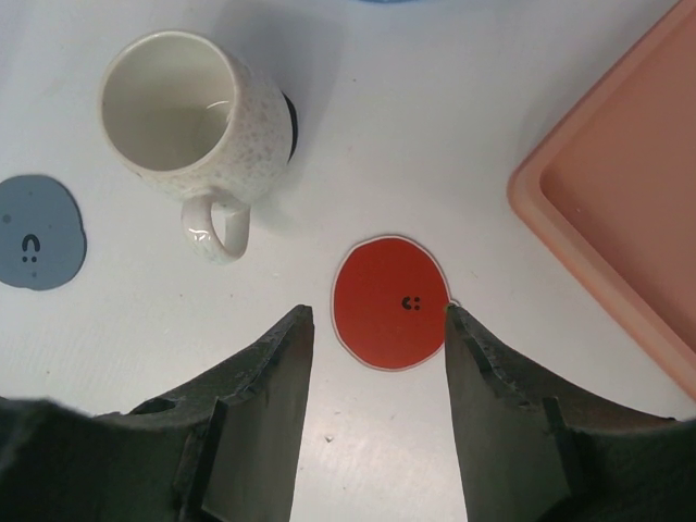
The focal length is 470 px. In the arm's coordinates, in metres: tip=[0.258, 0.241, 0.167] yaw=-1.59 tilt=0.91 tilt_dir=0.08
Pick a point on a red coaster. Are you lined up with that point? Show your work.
Red coaster: pixel (392, 288)
Going straight down, the gripper lands at: (411, 288)
Error right in the picture ≈ -0.013 m
Error up in the picture ≈ 0.000 m
Picture right, in the arm's axes = (cos(yaw), sin(yaw)) = (cos(-1.59), sin(-1.59)) = (-0.019, -1.000)
Picture up, in the arm's axes = (-sin(yaw), cos(yaw)) = (1.000, -0.019)
Move = error right × picture right + error up × picture up = -0.013 × (-0.019, -1.000) + 0.000 × (1.000, -0.019) = (0.000, 0.013) m
New position = tip + move = (0.258, 0.241) + (0.000, 0.013) = (0.258, 0.254) m
Distance to move = √(0.000² + 0.013²) = 0.013 m
Lined up (within 0.02 m)? 0.013 < 0.02, so yes
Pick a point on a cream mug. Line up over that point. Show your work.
Cream mug: pixel (199, 119)
Going straight down, the gripper lands at: (411, 288)
Error right in the picture ≈ -0.143 m
Error up in the picture ≈ 0.114 m
Picture right, in the arm's axes = (cos(yaw), sin(yaw)) = (cos(-1.59), sin(-1.59)) = (-0.019, -1.000)
Picture up, in the arm's axes = (-sin(yaw), cos(yaw)) = (1.000, -0.019)
Move = error right × picture right + error up × picture up = -0.143 × (-0.019, -1.000) + 0.114 × (1.000, -0.019) = (0.117, 0.141) m
New position = tip + move = (0.258, 0.241) + (0.117, 0.141) = (0.375, 0.382) m
Distance to move = √(0.117² + 0.141²) = 0.183 m
Already lined up (within 0.02 m)? 0.183 ≥ 0.02, so no
